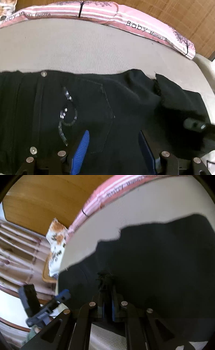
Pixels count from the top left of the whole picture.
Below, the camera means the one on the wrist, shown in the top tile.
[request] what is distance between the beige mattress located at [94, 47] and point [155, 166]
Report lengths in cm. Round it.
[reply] Around 31 cm.
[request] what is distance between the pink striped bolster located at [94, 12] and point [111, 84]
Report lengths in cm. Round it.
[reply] Around 35 cm.
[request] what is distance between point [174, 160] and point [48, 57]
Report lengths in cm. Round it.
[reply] Around 30 cm.
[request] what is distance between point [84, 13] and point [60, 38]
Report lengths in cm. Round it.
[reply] Around 17 cm.
